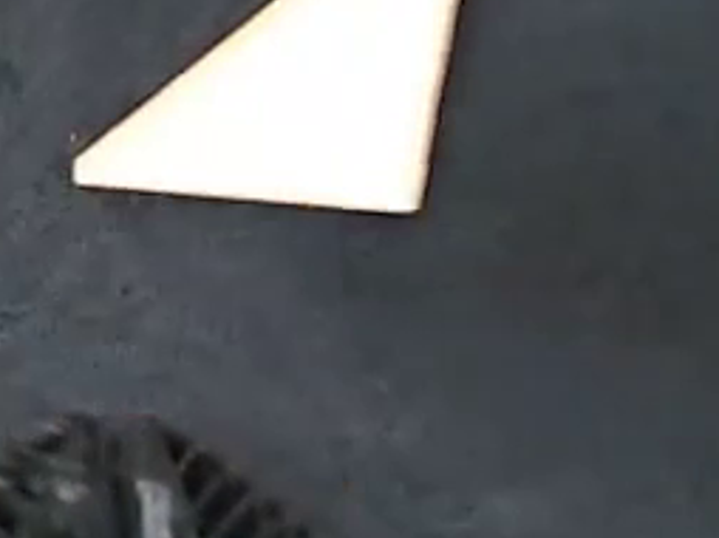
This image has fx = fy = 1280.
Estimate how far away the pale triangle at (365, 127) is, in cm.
14.2
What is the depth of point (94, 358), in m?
0.151
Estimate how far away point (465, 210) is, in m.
0.142
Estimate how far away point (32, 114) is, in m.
0.138
